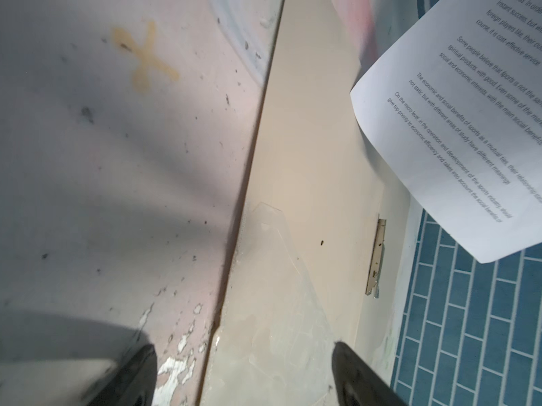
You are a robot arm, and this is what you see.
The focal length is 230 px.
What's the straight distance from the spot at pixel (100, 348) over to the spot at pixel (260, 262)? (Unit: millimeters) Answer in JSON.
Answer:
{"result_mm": 87}
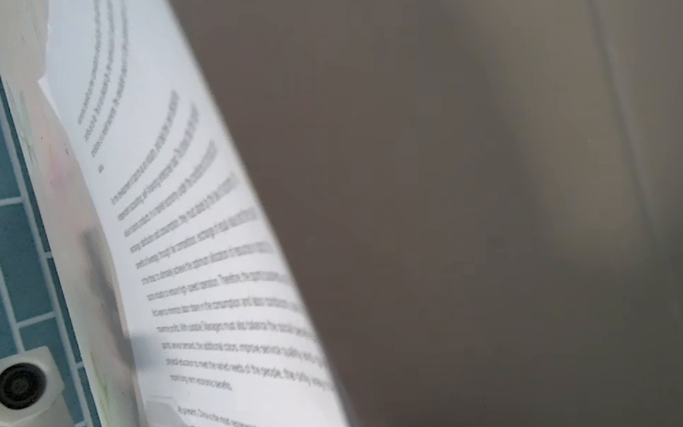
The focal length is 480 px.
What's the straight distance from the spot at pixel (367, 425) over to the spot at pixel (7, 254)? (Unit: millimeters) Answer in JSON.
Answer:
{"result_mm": 584}
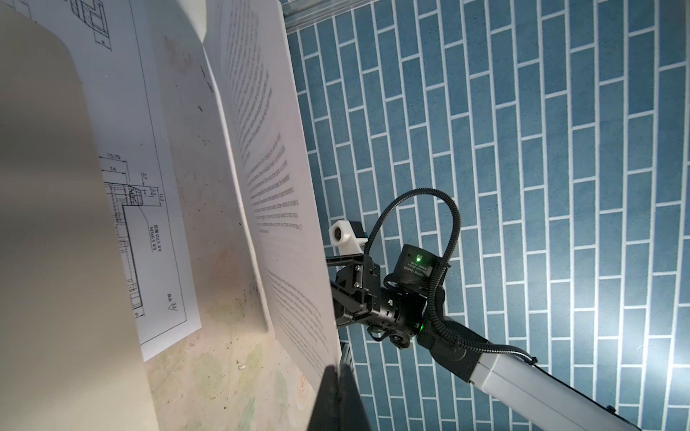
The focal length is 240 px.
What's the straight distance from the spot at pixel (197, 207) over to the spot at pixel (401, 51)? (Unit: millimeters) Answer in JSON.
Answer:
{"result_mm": 499}
